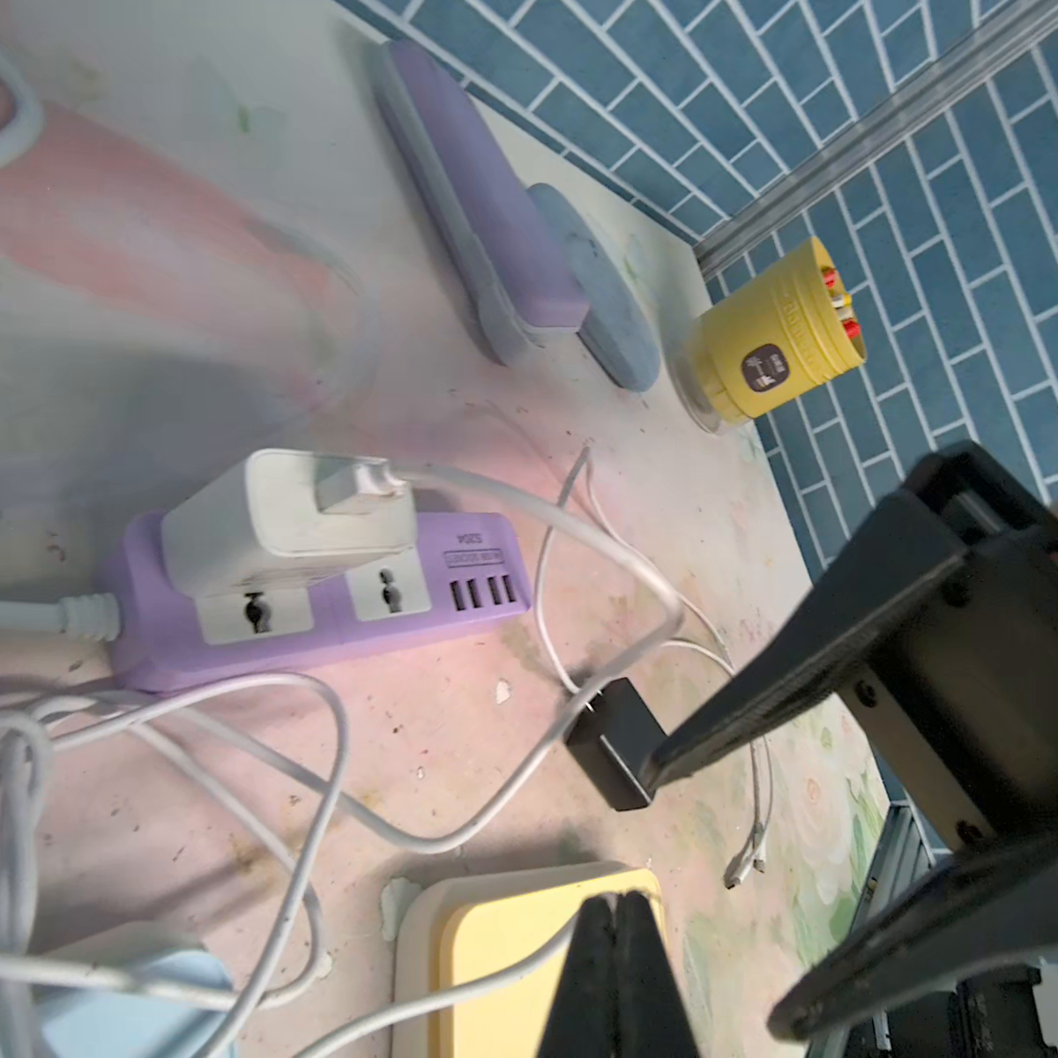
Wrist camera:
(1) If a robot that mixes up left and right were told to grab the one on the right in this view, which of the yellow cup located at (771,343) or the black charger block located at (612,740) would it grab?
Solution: the black charger block
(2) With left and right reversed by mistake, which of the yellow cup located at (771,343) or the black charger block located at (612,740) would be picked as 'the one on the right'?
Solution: the black charger block
